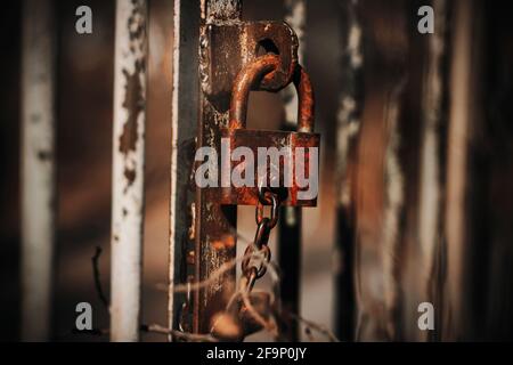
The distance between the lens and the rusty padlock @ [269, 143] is 34.9cm.
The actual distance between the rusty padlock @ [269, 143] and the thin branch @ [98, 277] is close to 15.6cm.
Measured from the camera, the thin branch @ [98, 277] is 42.2cm away.
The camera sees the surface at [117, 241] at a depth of 39.1cm.
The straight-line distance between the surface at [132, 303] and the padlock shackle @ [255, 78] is 15.3cm.
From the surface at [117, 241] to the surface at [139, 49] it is 11.6cm.
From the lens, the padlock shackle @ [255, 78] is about 36.3cm away.
